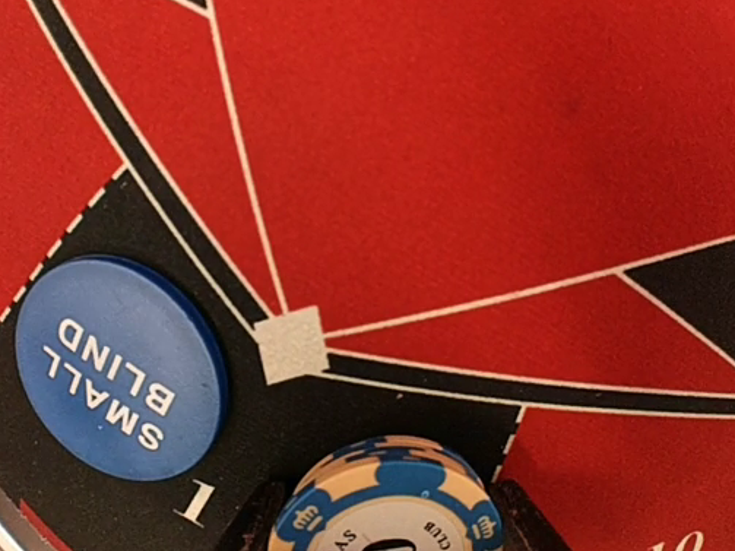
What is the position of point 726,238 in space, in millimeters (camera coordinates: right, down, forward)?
(71, -6, 80)

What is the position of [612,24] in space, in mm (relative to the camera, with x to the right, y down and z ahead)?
(43, -44, 72)

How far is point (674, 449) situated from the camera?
91 millimetres

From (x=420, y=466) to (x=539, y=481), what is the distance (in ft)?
0.126

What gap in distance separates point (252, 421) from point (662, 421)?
0.085 metres

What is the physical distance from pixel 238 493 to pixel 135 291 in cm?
4.7

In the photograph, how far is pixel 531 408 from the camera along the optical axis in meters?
0.090

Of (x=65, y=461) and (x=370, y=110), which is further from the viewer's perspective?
(x=65, y=461)

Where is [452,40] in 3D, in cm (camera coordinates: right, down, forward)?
(1.4, -3.9, 7.5)

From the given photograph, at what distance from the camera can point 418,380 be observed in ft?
0.291

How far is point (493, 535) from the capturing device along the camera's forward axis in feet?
0.240

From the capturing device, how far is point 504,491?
0.085m

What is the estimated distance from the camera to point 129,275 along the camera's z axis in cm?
8.2

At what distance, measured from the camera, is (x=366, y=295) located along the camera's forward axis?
85mm

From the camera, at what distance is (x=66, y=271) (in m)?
0.083

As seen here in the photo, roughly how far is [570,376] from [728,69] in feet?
0.223

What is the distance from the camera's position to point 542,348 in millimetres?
87

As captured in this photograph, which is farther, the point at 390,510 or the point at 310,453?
the point at 310,453

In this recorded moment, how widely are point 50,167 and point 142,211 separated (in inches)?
0.91

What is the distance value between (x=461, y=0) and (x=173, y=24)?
0.050m
